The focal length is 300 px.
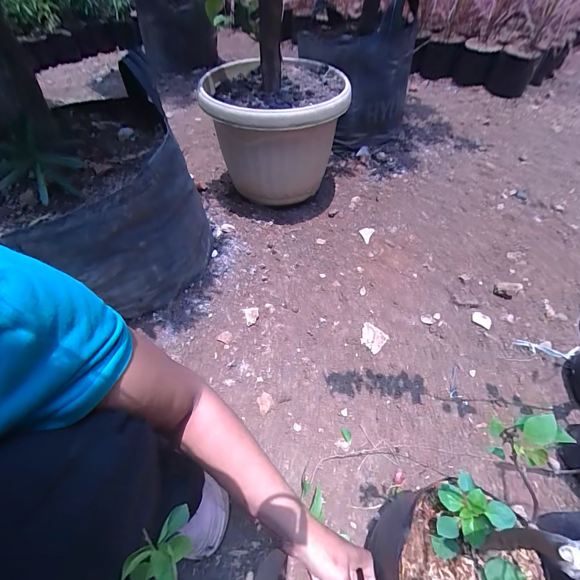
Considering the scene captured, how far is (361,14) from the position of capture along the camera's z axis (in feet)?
2.813

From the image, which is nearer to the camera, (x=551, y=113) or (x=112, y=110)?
(x=112, y=110)

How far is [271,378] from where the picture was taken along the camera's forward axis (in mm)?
607

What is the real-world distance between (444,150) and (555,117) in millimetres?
472

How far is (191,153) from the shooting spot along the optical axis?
115.2 cm

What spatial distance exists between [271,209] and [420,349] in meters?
0.557

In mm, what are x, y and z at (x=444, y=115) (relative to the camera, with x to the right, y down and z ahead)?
(550, -624, 1083)

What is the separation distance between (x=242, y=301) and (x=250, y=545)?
0.442m

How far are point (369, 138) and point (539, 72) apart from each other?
0.735m

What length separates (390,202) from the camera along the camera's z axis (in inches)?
35.46

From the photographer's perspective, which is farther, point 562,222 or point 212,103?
point 562,222

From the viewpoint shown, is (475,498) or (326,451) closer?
(475,498)

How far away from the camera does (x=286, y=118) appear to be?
0.635m

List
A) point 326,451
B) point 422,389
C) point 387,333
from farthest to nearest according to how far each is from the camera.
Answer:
point 387,333 > point 422,389 > point 326,451

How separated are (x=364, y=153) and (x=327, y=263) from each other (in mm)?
482

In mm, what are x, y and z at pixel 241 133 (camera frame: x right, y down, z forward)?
(-110, -352, 684)

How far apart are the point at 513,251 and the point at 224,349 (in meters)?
0.754

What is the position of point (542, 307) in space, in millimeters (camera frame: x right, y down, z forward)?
(575, 41, 691)

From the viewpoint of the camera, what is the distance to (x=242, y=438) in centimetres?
38.8

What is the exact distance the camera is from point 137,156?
566 millimetres

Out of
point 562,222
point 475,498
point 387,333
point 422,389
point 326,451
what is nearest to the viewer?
point 475,498

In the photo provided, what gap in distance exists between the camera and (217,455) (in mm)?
373

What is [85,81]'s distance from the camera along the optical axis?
1.653m
